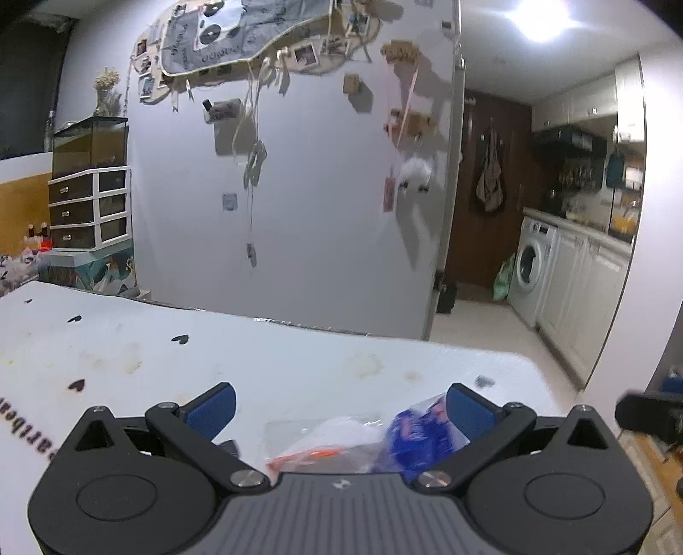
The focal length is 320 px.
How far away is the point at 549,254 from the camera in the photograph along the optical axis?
198.6 cm

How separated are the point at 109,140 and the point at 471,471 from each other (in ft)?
4.391

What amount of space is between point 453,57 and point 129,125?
117.3 cm

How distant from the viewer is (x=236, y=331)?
0.466 meters

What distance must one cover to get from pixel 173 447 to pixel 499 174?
3.200 meters

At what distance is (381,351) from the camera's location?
44.1cm

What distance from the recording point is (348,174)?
867 mm

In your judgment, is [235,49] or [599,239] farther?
[599,239]

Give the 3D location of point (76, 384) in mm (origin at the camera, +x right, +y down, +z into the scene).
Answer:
(-342, 94, 299)

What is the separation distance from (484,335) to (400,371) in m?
1.999

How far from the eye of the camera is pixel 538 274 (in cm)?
215.0

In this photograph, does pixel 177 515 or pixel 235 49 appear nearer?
pixel 177 515

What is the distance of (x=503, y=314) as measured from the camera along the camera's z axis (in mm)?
2516

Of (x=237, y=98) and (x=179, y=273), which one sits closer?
(x=237, y=98)

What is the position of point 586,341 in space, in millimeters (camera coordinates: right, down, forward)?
(1452, 178, 1471)

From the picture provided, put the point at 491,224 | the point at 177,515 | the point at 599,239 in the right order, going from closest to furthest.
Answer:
the point at 177,515 < the point at 599,239 < the point at 491,224

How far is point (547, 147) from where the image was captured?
2.148 meters

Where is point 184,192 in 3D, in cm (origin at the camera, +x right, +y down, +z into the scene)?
(-55.0, -41.7, 96.6)

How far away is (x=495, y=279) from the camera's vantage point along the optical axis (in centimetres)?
285.4

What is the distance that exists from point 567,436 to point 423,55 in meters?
0.999

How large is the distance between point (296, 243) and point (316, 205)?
0.138 m

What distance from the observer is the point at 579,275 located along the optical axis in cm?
159.2

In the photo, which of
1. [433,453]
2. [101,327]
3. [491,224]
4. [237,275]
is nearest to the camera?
[433,453]
